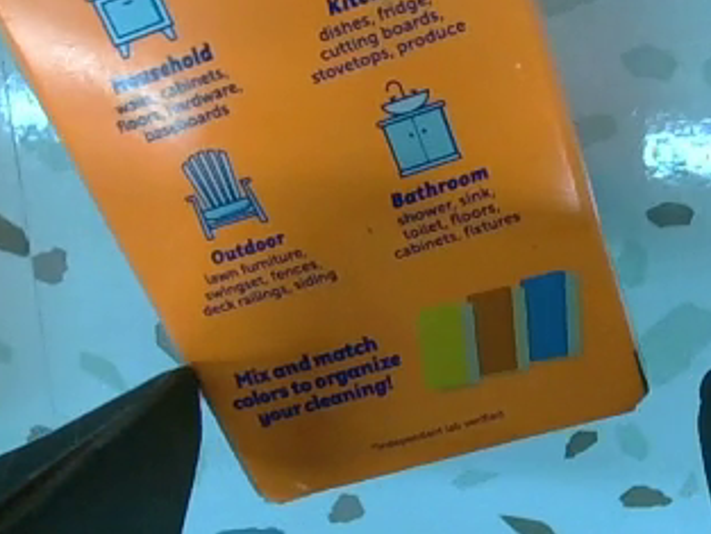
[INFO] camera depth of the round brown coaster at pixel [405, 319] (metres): no round brown coaster in view
[INFO] range to the pack at pixel [282, 67] (metres): 0.123
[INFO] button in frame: no
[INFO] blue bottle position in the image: no blue bottle in this image
[INFO] pixel [559, 207] camera range (metres): 0.126
